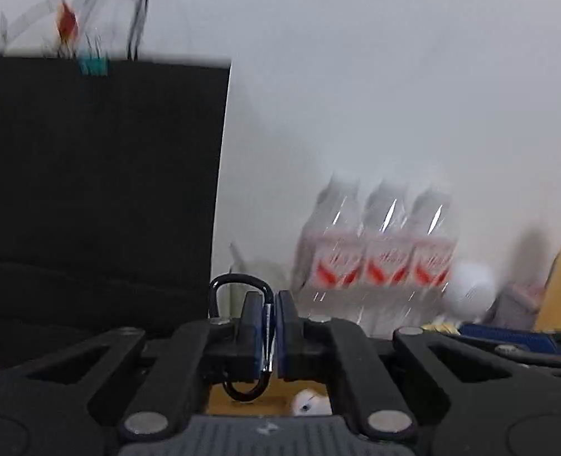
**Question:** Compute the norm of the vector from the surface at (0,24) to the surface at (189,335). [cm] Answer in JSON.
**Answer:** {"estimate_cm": 46.3}

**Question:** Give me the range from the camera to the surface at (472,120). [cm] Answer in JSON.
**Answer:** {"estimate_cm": 48.7}

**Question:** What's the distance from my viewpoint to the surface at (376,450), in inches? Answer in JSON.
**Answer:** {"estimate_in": 2.2}

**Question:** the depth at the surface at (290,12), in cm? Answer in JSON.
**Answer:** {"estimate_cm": 40.9}

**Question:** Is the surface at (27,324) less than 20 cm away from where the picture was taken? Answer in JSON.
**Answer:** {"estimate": false}

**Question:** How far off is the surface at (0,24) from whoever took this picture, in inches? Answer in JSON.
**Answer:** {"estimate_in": 13.8}

